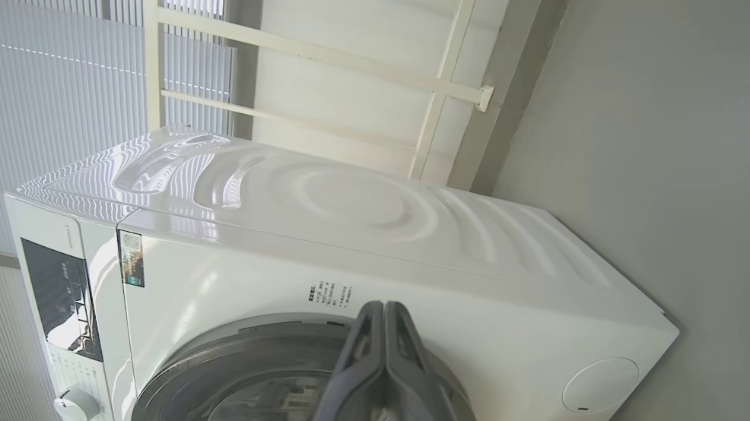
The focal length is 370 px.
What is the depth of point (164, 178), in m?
0.456
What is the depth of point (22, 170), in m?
1.163
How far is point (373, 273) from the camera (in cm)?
39.1
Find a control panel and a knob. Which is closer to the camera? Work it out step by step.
Control panel: pixel (65, 298), depth: about 40.1 cm
Knob: pixel (74, 405), depth: about 46.7 cm
Comparison: 40.1 < 46.7
Closer: control panel
